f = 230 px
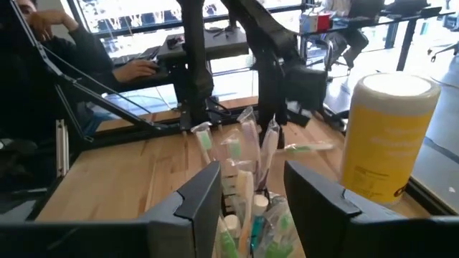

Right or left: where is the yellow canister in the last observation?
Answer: right
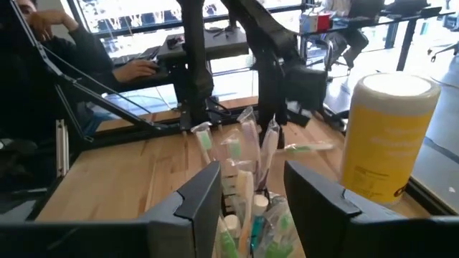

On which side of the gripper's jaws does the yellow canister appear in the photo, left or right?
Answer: right
